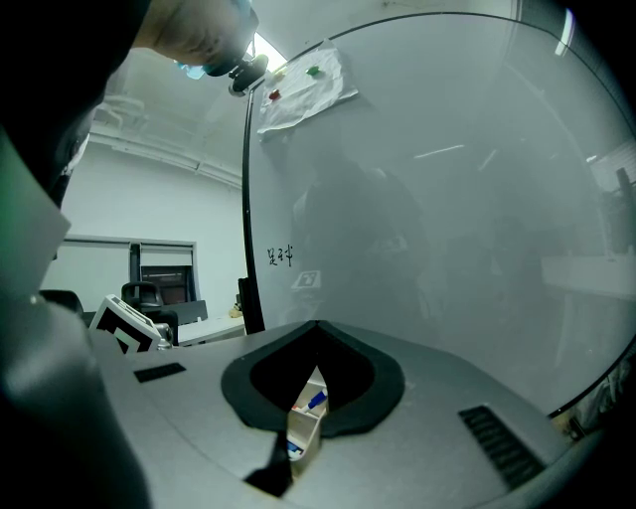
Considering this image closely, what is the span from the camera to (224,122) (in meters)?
1.591

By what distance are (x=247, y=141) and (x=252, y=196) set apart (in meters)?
0.149

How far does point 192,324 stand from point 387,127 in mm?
2104

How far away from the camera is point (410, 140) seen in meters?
0.127

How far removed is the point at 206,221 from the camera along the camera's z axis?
1.861 meters

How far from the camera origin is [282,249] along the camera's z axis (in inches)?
7.97

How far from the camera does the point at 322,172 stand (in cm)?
17.7

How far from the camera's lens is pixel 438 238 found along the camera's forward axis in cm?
11.7

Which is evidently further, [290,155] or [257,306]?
[257,306]

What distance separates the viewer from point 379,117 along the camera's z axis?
142 millimetres

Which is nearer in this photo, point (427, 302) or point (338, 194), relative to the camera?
point (427, 302)

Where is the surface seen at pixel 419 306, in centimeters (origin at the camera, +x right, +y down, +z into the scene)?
(9.6, 5.3, 12.3)

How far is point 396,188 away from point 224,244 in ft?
7.861

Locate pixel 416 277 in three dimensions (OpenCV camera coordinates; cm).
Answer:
(9.2, 2.5, 12.6)

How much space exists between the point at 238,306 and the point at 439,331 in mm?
1989

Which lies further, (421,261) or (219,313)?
(219,313)

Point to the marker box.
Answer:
(301, 423)

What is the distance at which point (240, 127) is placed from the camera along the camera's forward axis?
70.19 inches
